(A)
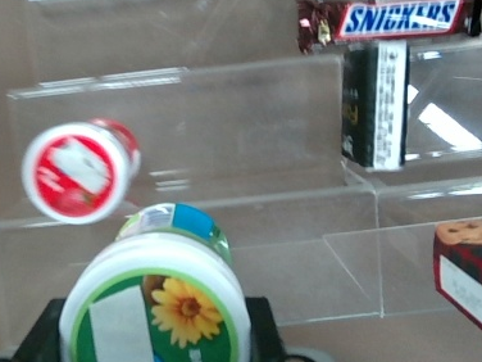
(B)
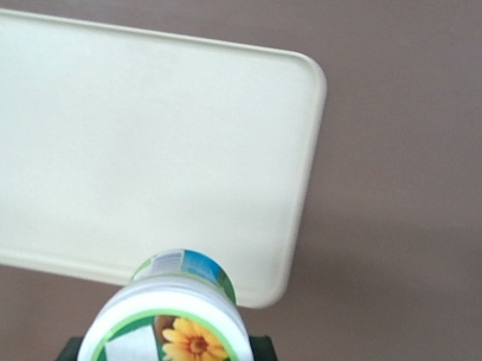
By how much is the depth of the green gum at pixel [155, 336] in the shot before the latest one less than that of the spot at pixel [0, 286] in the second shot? 0.366m
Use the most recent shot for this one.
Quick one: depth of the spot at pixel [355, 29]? 0.454m
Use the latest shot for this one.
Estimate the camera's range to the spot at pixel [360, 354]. 0.520m
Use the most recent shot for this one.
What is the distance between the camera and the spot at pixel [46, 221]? 0.485m
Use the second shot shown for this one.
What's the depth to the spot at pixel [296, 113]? 0.466m
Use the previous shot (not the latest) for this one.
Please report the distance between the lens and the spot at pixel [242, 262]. 0.303m
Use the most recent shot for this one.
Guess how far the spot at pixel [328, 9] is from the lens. 0.451m
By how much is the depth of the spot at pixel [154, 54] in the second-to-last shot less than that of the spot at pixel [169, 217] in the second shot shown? 0.072m
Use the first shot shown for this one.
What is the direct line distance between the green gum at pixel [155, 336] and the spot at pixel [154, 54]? 0.321m
